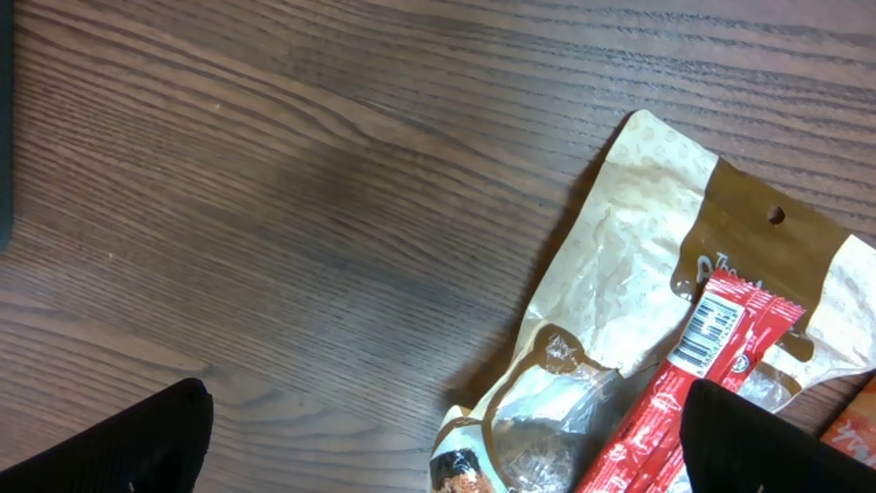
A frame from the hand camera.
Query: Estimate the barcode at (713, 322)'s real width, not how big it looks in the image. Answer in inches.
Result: 0.6 inches
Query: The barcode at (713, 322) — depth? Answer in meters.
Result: 0.172 meters
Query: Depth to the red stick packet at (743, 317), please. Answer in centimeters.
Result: 17.0 centimeters
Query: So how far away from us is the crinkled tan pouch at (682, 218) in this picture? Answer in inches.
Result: 7.1 inches
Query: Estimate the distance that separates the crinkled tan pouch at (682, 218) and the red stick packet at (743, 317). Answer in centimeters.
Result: 4.4 centimeters
